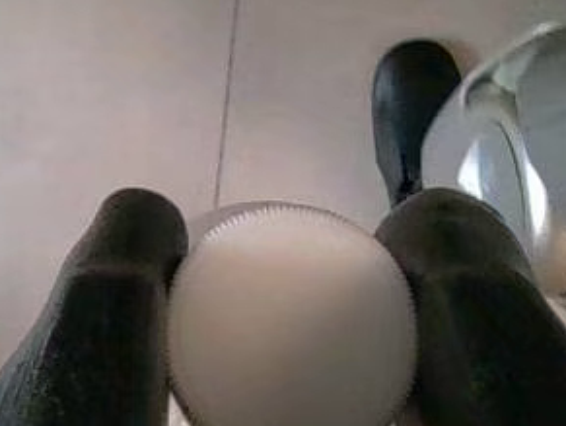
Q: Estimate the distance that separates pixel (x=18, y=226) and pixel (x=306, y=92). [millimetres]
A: 275
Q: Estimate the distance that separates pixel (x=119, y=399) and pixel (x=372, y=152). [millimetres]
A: 598
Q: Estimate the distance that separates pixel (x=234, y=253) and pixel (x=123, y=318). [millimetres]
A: 18
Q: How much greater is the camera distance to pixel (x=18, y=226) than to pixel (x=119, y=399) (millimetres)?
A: 619
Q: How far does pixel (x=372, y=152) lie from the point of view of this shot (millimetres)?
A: 651
